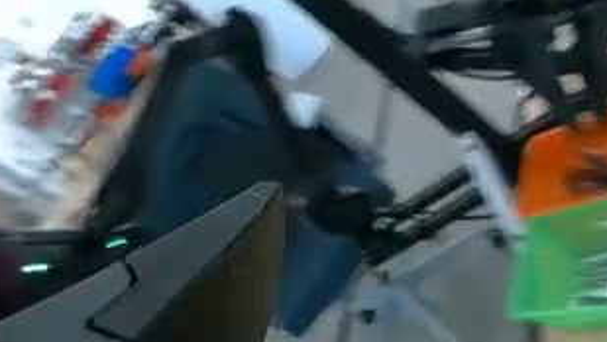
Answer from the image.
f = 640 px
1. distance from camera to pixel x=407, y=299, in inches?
80.6 inches, roughly.
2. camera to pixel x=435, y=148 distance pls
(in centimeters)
About 276.4 centimeters.
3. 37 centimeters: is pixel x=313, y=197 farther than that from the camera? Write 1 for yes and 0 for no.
1
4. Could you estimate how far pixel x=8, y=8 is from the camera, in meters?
Roughly 4.744 meters.
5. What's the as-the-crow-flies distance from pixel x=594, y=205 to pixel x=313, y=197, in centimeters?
Roughly 39.3 centimeters in a straight line.
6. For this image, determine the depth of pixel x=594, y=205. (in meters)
The camera is 0.579 meters from pixel x=594, y=205.
